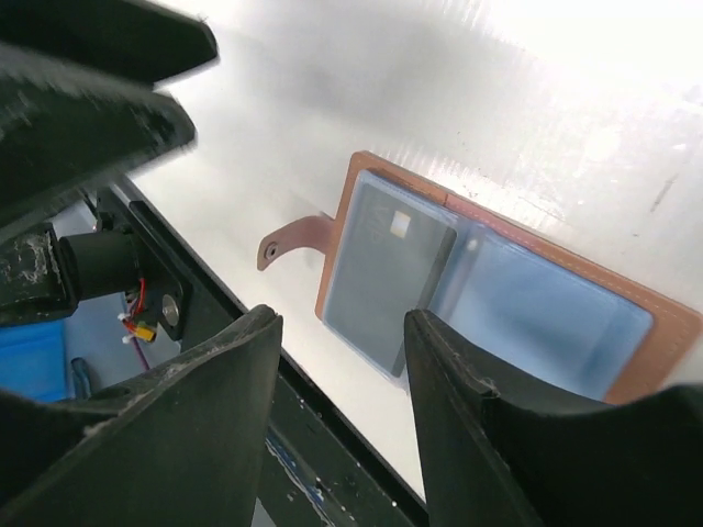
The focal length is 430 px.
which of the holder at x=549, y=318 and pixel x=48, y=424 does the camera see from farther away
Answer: the holder at x=549, y=318
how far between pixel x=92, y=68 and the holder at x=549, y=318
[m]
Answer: about 0.177 metres
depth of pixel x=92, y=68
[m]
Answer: about 0.127 metres
